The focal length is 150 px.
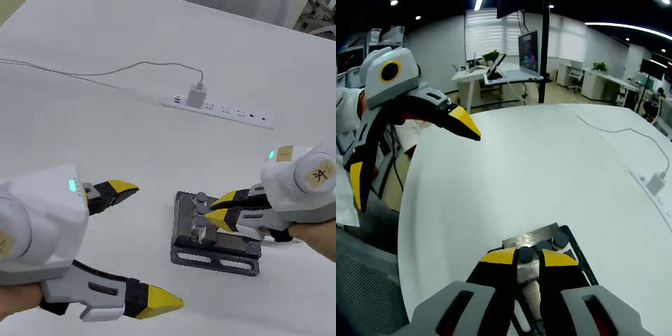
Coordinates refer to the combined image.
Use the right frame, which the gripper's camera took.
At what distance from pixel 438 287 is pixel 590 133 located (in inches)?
21.89

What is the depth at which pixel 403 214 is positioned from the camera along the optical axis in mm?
254

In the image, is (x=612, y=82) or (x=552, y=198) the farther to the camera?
(x=612, y=82)

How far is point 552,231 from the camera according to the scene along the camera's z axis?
6.82 inches

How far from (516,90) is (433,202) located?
2.730 m

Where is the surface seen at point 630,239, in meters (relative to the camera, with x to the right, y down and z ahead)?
(0.226, 0.129, 0.173)

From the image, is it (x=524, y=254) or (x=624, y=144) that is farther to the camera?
(x=624, y=144)

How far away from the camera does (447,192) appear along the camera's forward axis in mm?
288

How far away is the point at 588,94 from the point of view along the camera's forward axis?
298.3cm

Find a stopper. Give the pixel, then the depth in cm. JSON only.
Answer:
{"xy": [525, 254], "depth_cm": 13.8}

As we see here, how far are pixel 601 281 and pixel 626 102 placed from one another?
3937mm

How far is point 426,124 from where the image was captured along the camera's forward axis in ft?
2.393

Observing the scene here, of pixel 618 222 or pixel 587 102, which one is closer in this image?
pixel 618 222

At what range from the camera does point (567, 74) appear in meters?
3.345

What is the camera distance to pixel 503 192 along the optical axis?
27.9 centimetres

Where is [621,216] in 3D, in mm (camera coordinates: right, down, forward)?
(224, 92, 211)

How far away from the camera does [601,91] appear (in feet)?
9.279

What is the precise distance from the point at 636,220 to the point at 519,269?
25.5 centimetres
